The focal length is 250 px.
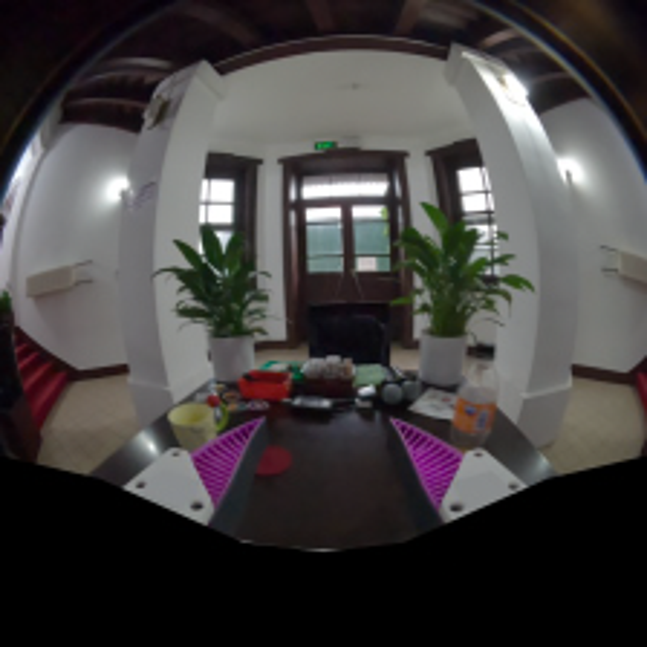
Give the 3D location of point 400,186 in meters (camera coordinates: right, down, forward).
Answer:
(1.047, -1.899, 3.053)

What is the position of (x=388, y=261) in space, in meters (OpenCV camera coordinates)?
(0.964, -0.924, 3.689)

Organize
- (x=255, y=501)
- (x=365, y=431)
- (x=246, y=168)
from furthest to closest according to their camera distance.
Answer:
(x=246, y=168) → (x=365, y=431) → (x=255, y=501)

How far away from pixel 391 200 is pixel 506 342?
3.02 metres

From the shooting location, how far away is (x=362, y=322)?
4.110 ft

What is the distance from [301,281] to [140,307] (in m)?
2.82

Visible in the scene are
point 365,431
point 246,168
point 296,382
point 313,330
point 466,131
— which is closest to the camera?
point 365,431

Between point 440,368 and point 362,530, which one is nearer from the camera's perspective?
point 362,530

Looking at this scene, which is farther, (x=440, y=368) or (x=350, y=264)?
(x=350, y=264)

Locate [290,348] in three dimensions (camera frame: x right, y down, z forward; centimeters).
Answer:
(-52.4, 39.0, 376.2)

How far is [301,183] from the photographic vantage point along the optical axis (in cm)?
352.8

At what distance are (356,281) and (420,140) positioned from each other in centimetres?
248.1

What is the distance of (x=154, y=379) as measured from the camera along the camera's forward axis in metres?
1.26

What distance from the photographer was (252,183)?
10.352ft

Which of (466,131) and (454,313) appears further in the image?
(466,131)

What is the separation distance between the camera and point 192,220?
142.6 cm

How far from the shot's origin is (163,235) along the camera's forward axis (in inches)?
46.09

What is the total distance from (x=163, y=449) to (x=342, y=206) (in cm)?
378.7

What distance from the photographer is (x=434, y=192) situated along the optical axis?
2.96 m

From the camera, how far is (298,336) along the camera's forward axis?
12.714 ft

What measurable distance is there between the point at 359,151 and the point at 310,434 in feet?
11.77

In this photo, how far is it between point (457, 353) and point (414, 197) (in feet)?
10.07

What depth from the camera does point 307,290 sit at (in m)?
3.91
